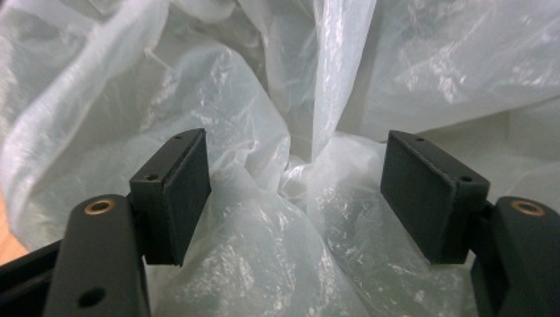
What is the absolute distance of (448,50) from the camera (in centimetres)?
12.8

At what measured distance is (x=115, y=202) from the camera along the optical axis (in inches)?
2.60

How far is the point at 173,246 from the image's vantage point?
70 mm

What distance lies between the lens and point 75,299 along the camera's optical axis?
0.044 metres

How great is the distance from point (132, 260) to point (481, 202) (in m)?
0.075

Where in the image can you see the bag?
(264, 99)

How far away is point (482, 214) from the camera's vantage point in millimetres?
67

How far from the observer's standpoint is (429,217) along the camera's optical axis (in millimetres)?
75

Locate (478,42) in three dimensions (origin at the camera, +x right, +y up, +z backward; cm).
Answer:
(8.6, 5.0, -12.3)

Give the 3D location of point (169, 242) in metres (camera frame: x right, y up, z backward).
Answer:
(-0.027, -0.020, -0.070)

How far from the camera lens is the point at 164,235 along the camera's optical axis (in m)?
0.069

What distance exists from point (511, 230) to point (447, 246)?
0.057 ft

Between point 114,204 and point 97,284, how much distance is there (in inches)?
0.93

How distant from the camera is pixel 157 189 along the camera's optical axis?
66 millimetres

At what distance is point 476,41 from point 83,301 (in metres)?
0.159
